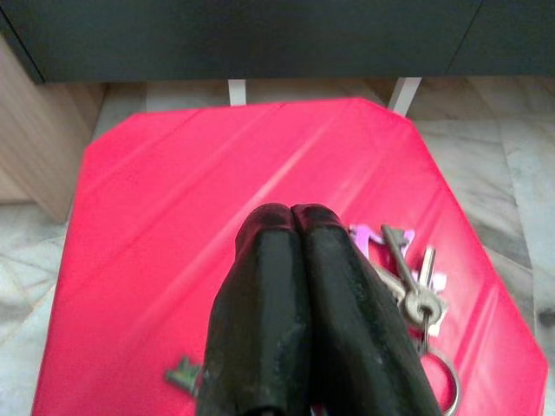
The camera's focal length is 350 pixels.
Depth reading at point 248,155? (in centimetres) 26.5
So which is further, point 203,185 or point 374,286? point 203,185
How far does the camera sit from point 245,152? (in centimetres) 26.7
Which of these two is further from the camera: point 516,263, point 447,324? point 516,263
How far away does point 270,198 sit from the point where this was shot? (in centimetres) 24.3
